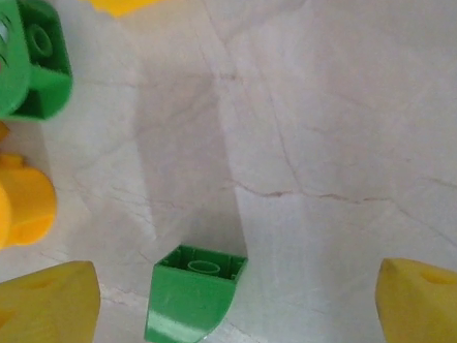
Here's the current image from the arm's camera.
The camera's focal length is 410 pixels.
Query: Give the straight-line distance between the green brick and the tool tip.
[1] 10.8 inches
[2] 5.0 inches
[3] 2.4 inches
Result: 3
